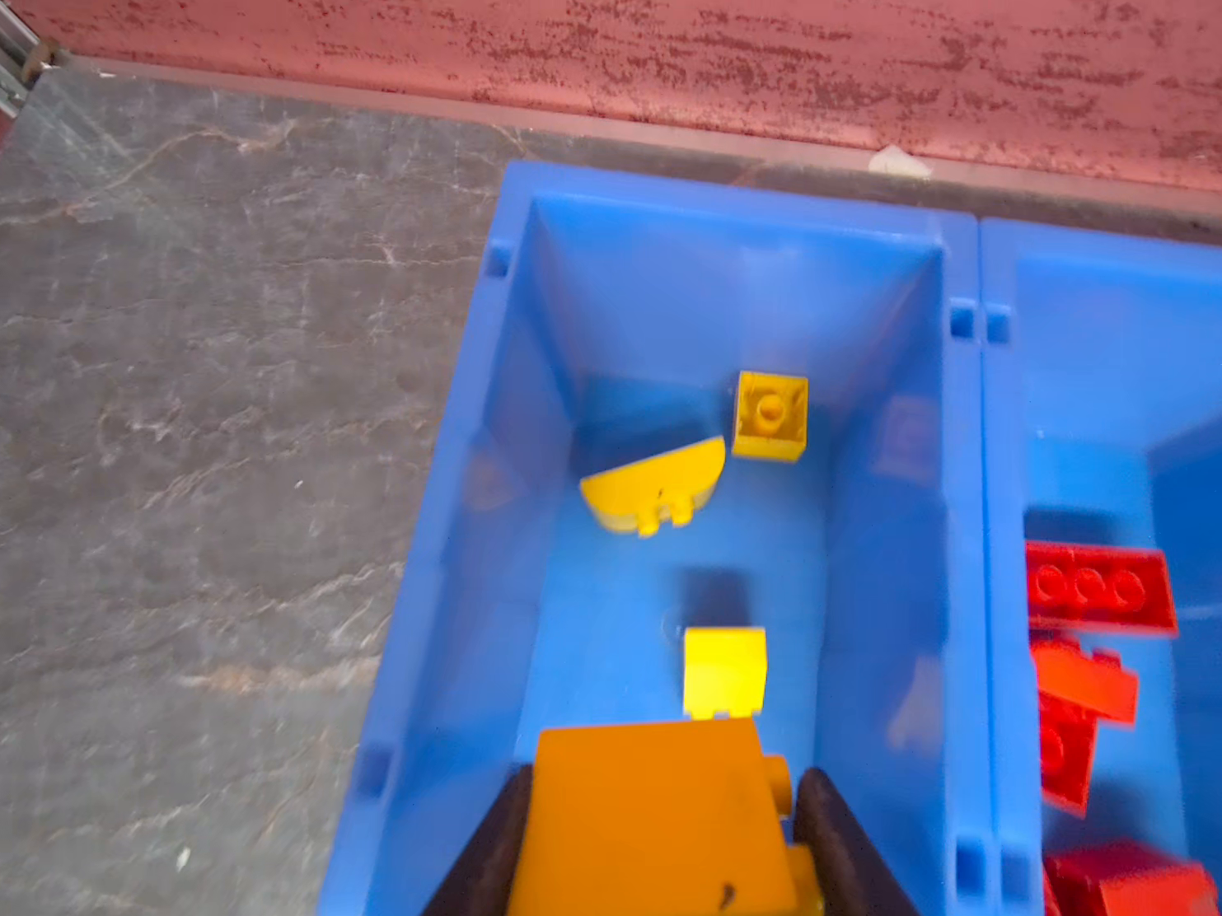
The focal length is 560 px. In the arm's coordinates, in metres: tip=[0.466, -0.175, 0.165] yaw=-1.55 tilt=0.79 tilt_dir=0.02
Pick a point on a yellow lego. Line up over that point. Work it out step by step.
Yellow lego: at (663, 886)
Going straight down, the gripper lands at: (661, 807)
Gap right in the picture ≈ 0.000 m
Gap up in the picture ≈ -0.005 m
Picture right, in the arm's axes = (cos(yaw), sin(yaw)) = (cos(-1.55), sin(-1.55)) = (0.021, -1.000)
Picture up, in the arm's axes = (-sin(yaw), cos(yaw)) = (1.000, 0.021)
Move = gap right × picture right + gap up × picture up = 0.000 × (0.021, -1.000) + (-0.005) × (1.000, 0.021) = (-0.005, 0.000) m
Target = tip + move = (0.466, -0.175) + (-0.005, 0.000) = (0.461, -0.175) m
Length of the move = √((-0.005)² + 0.000²) = 0.005 m
Lined up already (within 0.02 m)? 0.005 < 0.02, so yes
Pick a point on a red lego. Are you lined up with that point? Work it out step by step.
Red lego: at (1097, 587)
Going straight down, the gripper lands at: (661, 807)
Gap right in the picture ≈ 0.183 m
Gap up in the picture ≈ 0.052 m
Picture right, in the arm's axes = (cos(yaw), sin(yaw)) = (cos(-1.55), sin(-1.55)) = (0.021, -1.000)
Picture up, in the arm's axes = (-sin(yaw), cos(yaw)) = (1.000, 0.021)
Move = gap right × picture right + gap up × picture up = 0.183 × (0.021, -1.000) + 0.052 × (1.000, 0.021) = (0.056, -0.182) m
Target = tip + move = (0.466, -0.175) + (0.056, -0.182) = (0.522, -0.357) m
Length of the move = √(0.056² + (-0.182)²) = 0.190 m
Lined up (within 0.02 m)? 0.190 ≥ 0.02, so no
